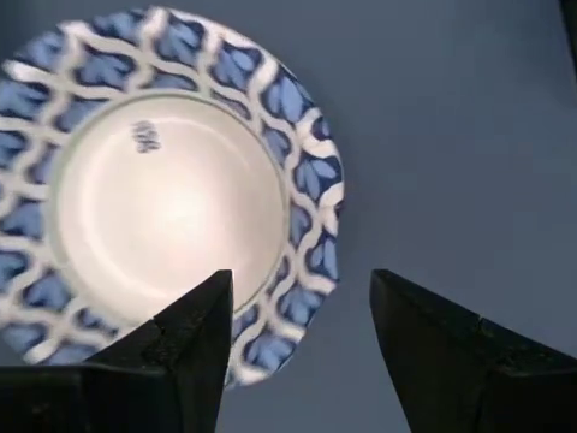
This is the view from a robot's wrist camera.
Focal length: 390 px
forward gap from the jaw tips along the tool axis to the white blue-rimmed bowl seen at column 138, row 94: 9.9 centimeters
left-right and up-down from the tool axis to the white blue-rimmed bowl seen at column 138, row 94: 7.2 centimeters left, 4.9 centimeters up
